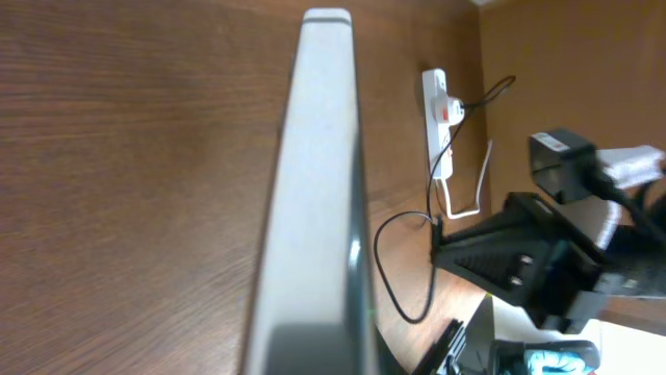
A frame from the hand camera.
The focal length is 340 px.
Input: nearer the camera? pixel (435, 100) or pixel (389, 47)
Output: Pixel (389, 47)
Input: I want to know how far pixel (92, 165) is from the camera. No need to be exact.
Output: 23 centimetres
Input: Can you see whether pixel (386, 246) or pixel (559, 103) is farther from the camera?
Output: Pixel (559, 103)
Input: Let me know the depth of pixel (485, 267). No need to be exact.
Output: 25 centimetres
Input: Camera-to-pixel (86, 139) range? No need to be exact.
Output: 23 centimetres
